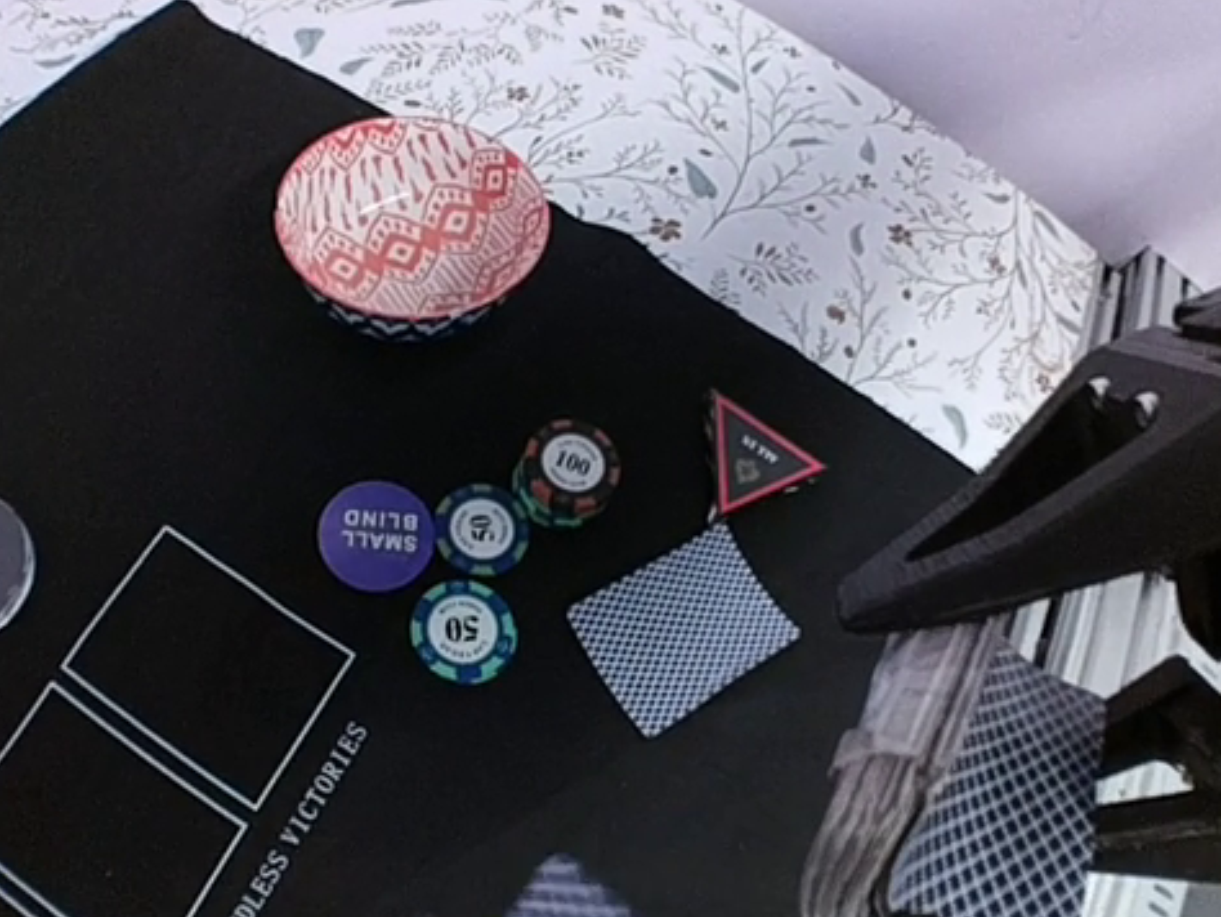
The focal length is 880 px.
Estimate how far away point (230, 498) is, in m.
0.323
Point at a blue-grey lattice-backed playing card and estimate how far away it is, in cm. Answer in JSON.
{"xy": [694, 619], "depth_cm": 36.7}
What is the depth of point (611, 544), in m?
0.369
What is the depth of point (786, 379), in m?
0.437
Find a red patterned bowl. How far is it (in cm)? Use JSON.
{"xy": [413, 220], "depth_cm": 39.1}
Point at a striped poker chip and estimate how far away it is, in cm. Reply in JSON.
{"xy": [464, 632], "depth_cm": 32.9}
